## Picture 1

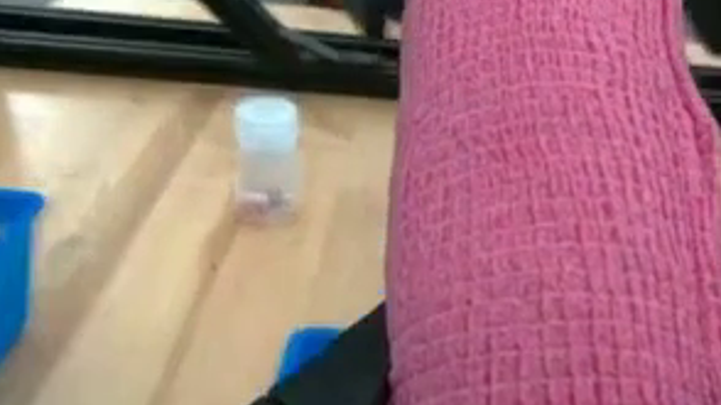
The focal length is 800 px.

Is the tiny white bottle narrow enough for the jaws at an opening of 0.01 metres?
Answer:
no
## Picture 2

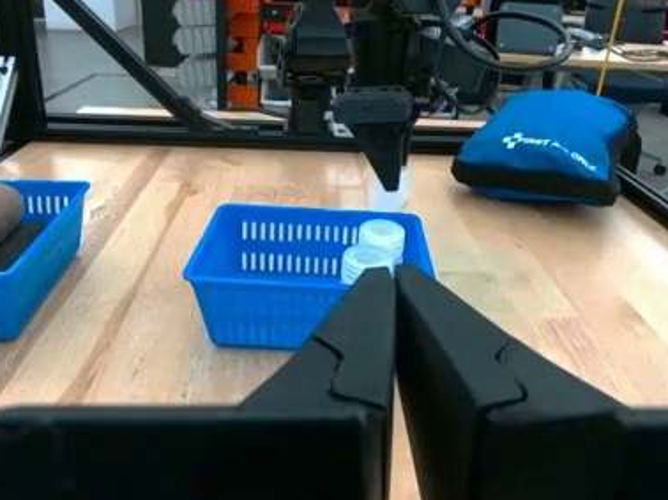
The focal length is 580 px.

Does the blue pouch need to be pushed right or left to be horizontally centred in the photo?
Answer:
left
